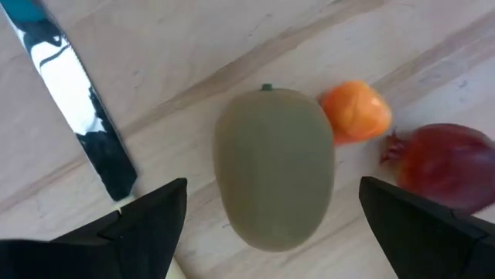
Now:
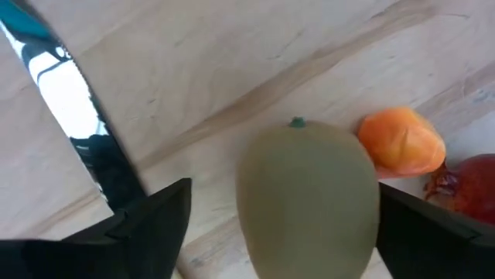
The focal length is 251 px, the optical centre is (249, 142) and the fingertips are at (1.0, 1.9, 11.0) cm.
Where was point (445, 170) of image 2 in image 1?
[395, 137]
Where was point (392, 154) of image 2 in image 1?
[347, 120]
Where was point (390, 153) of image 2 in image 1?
[345, 119]
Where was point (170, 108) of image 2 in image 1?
[153, 79]
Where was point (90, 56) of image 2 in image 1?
[79, 29]
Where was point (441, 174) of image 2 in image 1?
[391, 141]
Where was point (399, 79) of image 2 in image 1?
[355, 58]
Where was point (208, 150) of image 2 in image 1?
[188, 119]
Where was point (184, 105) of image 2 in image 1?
[165, 77]
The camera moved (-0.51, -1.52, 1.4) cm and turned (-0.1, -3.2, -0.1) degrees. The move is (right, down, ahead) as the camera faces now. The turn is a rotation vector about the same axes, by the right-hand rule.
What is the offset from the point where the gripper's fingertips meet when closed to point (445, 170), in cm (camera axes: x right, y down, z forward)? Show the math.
In image 1: (395, 137)
Lens distortion: small
With the camera's turn undone = (395, 137) rotated by (0.1, 3.2, 0.1) degrees = (414, 137)
Disparity in y = 137 - 170 = -33 px
Pixels from centre = 137 - 142 = -5 px
Depth = (focal length * move down - pixels from centre * move ahead) / disparity = (251 * (-1.52) - (-5) * 1.4) / (-33) = (-381.52 - (-7)) / (-33) = -374.52 / (-33) = 11.3 cm
Right of the camera ≈ 9.0 cm
Down from the camera ≈ 1.3 cm
From the fingertips = (right, down, depth) - fingertips = (9.0, 1.3, 11.3) - (1.0, 1.9, 11.0) = (8.0, -0.6, 0.3) cm
Is that point where the fingertips would close? no
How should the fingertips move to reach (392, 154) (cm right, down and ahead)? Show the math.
In image 1: (347, 120)
Lens distortion: small
With the camera's turn undone = (347, 120) rotated by (0.1, 3.2, 0.1) degrees = (364, 119)
Disparity in y = 119 - 154 = -35 px
Pixels from centre = 119 - 142 = -23 px
Depth = (focal length * move down - pixels from centre * move ahead) / disparity = (251 * (-1.52) - (-23) * 1.4) / (-35) = (-381.52 - (-32.2)) / (-35) = -349.32 / (-35) = 10.0 cm
Right of the camera = (x - centre x) * depth / focal length = (392 - 249) * 10.0 / 251 = 5.7 cm
Down from the camera = (y - centre y) * depth / focal length = (154 - 142) * 10.0 / 251 = 0.5 cm
From the fingertips = (right, down, depth) - fingertips = (5.7, 0.5, 10.0) - (1.0, 1.9, 11.0) = (4.7, -1.4, -1.0) cm
Is that point where the fingertips would close? maybe
